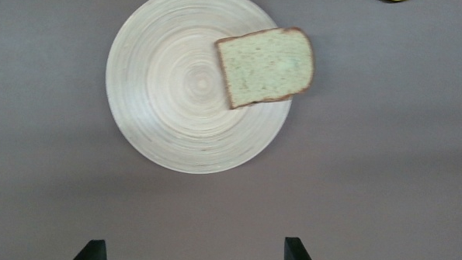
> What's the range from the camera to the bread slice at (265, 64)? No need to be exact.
Approximately 19 inches.
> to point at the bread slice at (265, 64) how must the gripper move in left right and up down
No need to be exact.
3 inches to the right; 5 inches up.
